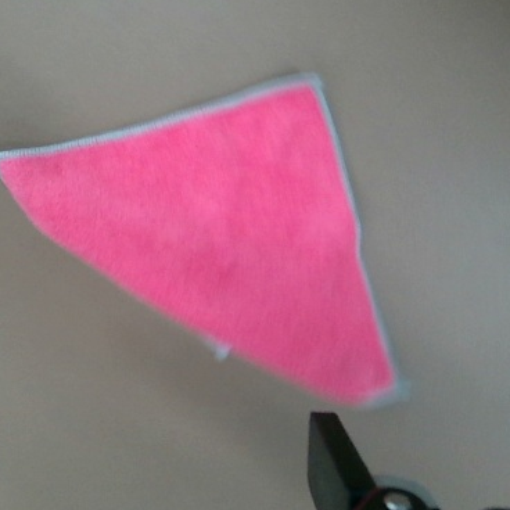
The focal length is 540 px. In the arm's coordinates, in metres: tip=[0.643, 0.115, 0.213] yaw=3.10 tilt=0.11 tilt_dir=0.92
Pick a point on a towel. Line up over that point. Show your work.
Towel: pixel (214, 209)
Spot straight below the gripper: (192, 248)
Error right in the picture ≈ 0.015 m
Error up in the picture ≈ 0.028 m
Picture right, in the arm's axes = (cos(yaw), sin(yaw)) = (cos(3.10), sin(3.10)) = (-0.999, 0.042)
Picture up, in the arm's axes = (-sin(yaw), cos(yaw)) = (-0.042, -0.999)
Move = error right × picture right + error up × picture up = 0.015 × (-0.999, 0.042) + 0.028 × (-0.042, -0.999) = (-0.016, -0.027) m
New position = tip + move = (0.643, 0.115) + (-0.016, -0.027) = (0.627, 0.088) m
Length of the move = √((-0.016)² + (-0.027)²) = 0.031 m
Already lined up (within 0.02 m)? 0.031 ≥ 0.02, so no
